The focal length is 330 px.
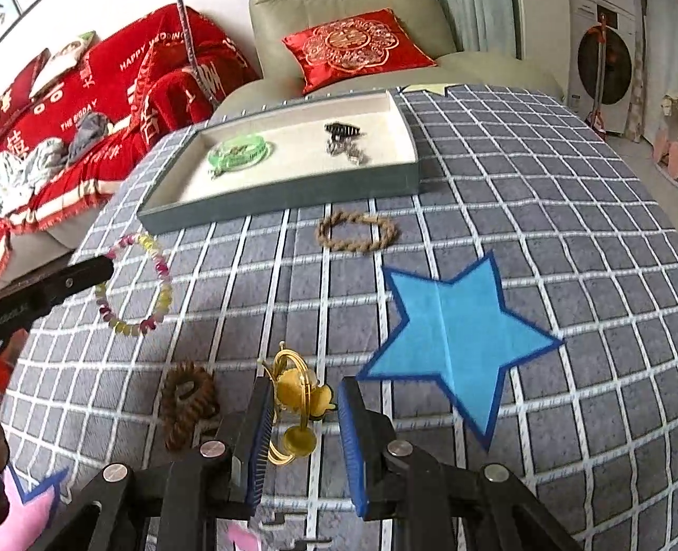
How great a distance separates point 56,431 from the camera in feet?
0.596

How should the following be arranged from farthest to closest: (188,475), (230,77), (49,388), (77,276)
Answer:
(230,77), (49,388), (77,276), (188,475)

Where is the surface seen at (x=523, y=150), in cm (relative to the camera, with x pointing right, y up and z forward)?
(21.8, 15.0, 31.6)

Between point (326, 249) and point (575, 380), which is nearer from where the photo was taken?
point (575, 380)

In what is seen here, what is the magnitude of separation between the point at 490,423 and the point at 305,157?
321 millimetres

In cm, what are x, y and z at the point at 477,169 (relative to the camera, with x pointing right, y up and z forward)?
(14.3, 11.0, 30.0)

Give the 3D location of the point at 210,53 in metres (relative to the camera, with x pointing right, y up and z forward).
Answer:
(-0.544, 1.037, 1.146)

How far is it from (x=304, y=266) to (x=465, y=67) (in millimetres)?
917

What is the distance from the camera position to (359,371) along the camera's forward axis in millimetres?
187

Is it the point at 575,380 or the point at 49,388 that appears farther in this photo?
the point at 49,388

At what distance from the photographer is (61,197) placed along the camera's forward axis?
38.34 inches

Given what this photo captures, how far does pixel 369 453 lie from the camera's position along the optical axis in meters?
0.071

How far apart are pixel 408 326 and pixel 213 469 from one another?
15.9cm

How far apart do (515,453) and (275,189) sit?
10.63 inches

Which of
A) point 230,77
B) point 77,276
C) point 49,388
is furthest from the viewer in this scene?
point 230,77

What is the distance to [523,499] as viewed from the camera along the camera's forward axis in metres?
0.050

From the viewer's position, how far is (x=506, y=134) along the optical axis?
34.4 centimetres

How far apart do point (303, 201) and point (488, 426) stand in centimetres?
23.6

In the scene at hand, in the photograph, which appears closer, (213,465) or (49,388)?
(213,465)

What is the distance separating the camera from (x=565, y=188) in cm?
26.5

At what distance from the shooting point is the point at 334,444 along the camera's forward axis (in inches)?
6.34

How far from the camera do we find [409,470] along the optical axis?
0.064 m

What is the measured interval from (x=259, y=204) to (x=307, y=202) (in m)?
0.046
